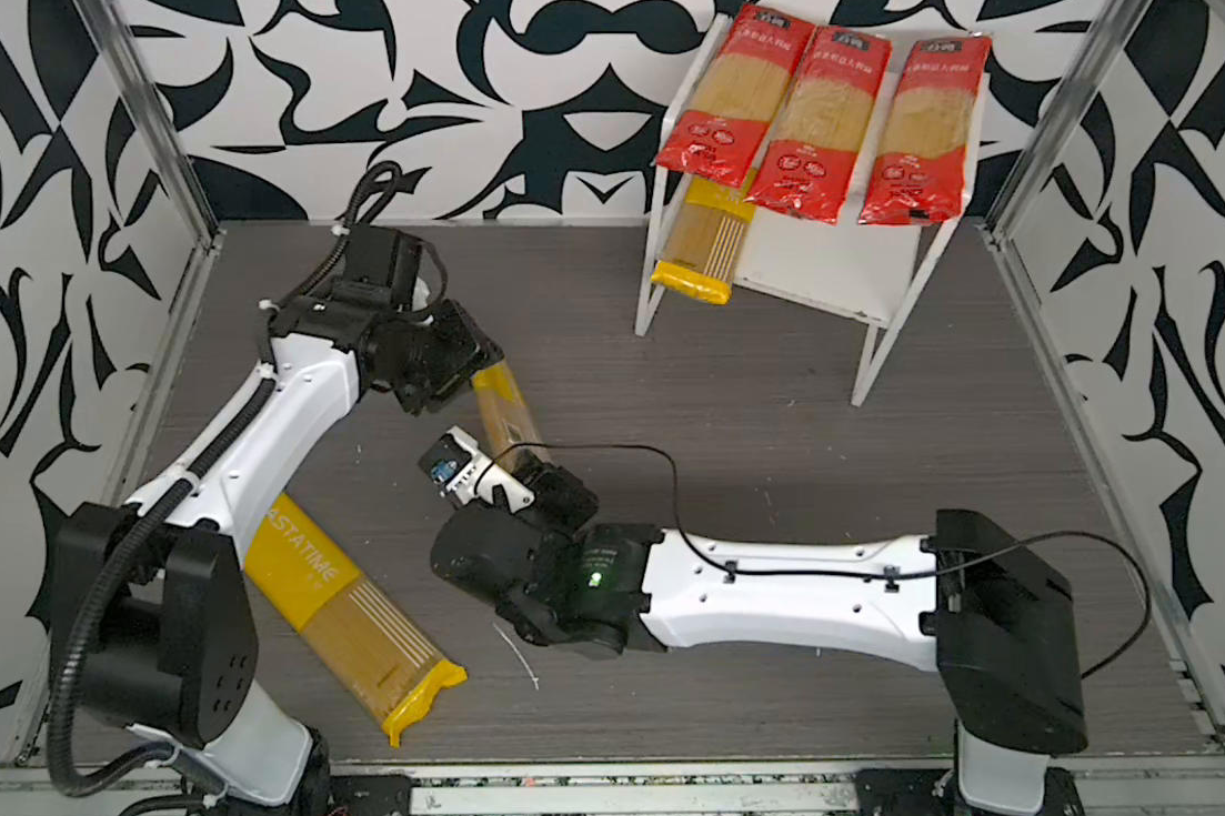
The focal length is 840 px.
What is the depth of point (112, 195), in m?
1.059
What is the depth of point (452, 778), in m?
0.788
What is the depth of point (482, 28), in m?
1.052
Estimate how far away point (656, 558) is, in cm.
55.6
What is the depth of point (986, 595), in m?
0.509
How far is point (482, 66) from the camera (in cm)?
109.2
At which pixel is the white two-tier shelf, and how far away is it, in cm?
(709, 240), 97.1 cm
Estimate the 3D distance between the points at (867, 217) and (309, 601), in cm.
67.4
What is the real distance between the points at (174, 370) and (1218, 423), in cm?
122.3
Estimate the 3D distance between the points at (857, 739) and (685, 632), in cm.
38.8
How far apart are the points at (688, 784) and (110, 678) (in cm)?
54.9
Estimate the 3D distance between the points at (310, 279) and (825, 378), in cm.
67.6
